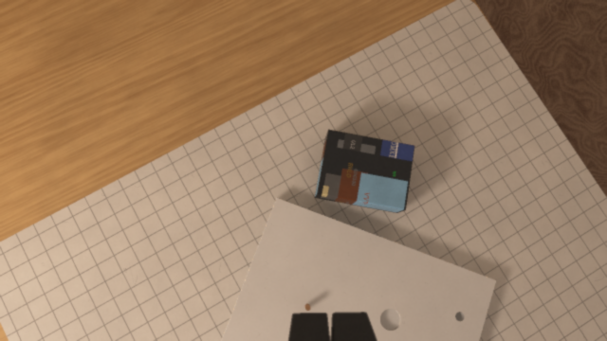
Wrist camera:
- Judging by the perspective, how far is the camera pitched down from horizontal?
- about 80°
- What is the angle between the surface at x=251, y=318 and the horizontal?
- about 0°
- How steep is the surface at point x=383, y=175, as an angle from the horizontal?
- about 0°
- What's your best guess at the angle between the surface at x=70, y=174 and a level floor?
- about 0°
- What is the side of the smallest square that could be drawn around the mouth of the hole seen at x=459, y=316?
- about 0.8 cm
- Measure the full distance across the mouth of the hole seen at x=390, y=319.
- about 1.9 cm
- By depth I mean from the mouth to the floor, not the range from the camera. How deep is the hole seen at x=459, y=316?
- about 0.7 cm
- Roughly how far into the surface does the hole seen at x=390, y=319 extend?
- about 0.5 cm
